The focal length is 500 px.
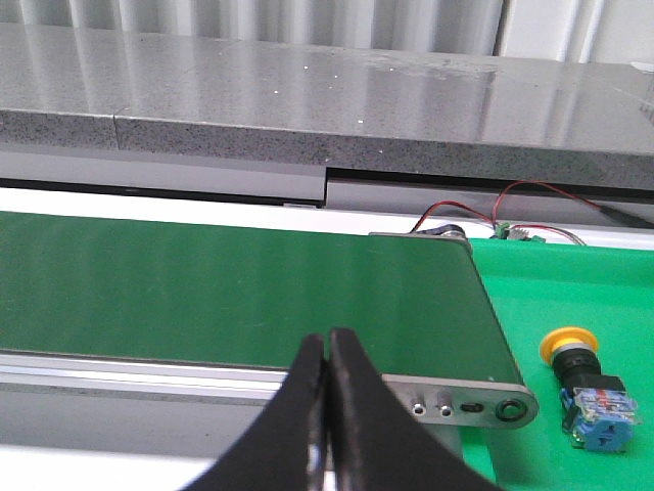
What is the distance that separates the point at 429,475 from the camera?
6.3 cm

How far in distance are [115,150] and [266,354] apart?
1.161ft

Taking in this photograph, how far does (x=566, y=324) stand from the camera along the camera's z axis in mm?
388

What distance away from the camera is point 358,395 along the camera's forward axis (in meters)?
0.085

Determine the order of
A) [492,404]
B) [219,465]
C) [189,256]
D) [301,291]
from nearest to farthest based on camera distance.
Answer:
1. [219,465]
2. [492,404]
3. [301,291]
4. [189,256]

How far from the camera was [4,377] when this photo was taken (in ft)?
0.891

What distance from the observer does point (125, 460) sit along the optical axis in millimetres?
291

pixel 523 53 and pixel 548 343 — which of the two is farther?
pixel 523 53

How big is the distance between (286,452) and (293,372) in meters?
0.025

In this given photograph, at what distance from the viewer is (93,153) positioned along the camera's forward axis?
0.533 meters

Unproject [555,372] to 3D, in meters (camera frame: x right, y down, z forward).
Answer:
(0.146, 0.090, 0.329)

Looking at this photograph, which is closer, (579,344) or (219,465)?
(219,465)

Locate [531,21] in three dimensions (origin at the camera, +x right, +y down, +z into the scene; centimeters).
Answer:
(35.9, -38.0, 90.1)

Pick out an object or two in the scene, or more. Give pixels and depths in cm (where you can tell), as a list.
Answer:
- counter [308,102]
- belt [226,297]: 30.9 cm
- green mat [572,297]: 41.8 cm
- button [588,384]: 29.7 cm

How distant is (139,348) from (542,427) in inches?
9.42

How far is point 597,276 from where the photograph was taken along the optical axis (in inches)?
16.95

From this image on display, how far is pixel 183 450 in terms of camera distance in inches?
11.53

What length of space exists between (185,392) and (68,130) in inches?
13.92
